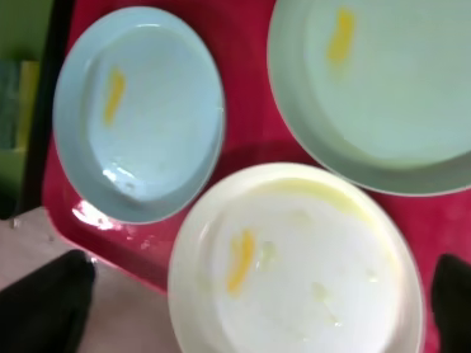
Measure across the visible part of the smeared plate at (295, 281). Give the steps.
True size ≈ 17.9 cm
Edges: (172, 257), (411, 257)
Size in the image = 411 - 172 = 239 px
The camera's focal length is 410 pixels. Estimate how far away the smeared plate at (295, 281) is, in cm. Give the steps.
Distance from the camera = focal length * true size / size in the image = 410 * 17.9 / 239 = 30.7 cm
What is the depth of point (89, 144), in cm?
39.9
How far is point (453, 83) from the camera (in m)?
0.265
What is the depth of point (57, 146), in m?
0.388
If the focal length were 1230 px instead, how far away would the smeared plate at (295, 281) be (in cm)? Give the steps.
Distance from the camera = focal length * true size / size in the image = 1230 * 17.9 / 239 = 92.1 cm
